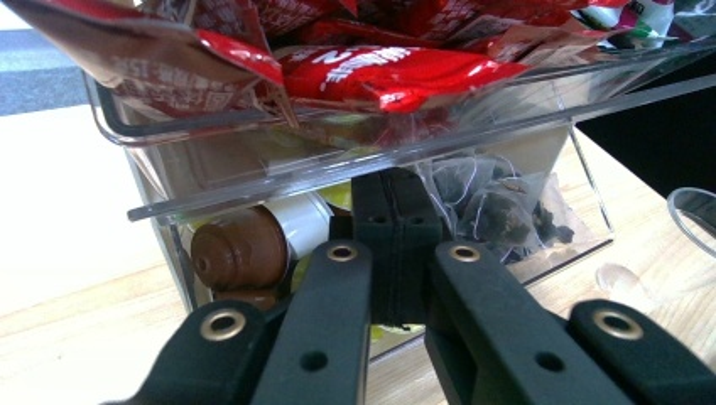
the spot at x=694, y=205 or the spot at x=664, y=299 in front ... The spot at x=694, y=205
camera-to-spot at x=399, y=186 distance ... 11.1 centimeters
proximity winner the spot at x=649, y=193 vs the spot at x=357, y=377 ... The spot at x=357, y=377
the spot at x=357, y=377 distance from the spot at x=326, y=205 ... 15.4 centimeters
depth at the spot at x=326, y=205 ... 20.0 centimeters
viewer distance to the spot at x=46, y=149 ... 30.7 centimeters
